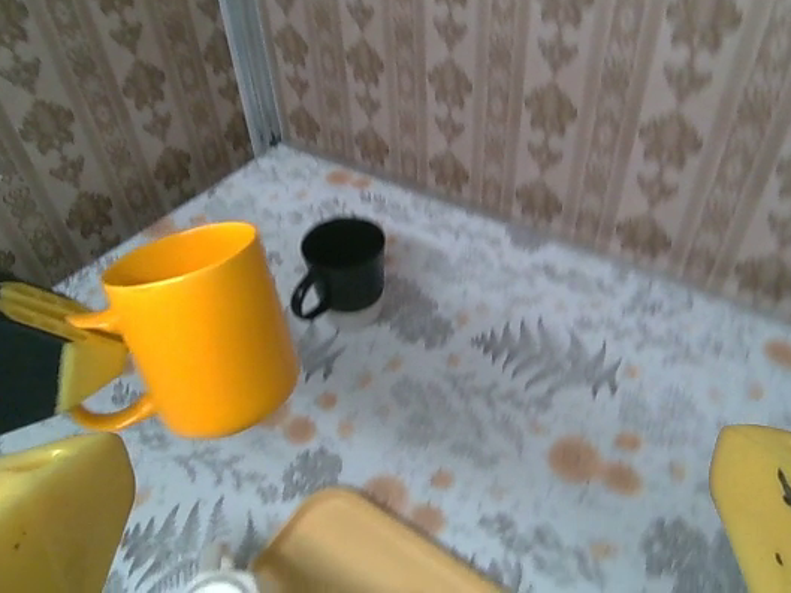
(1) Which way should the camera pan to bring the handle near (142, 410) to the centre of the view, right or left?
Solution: Left.
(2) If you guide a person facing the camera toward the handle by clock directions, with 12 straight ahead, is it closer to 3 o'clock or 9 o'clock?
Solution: 3 o'clock.
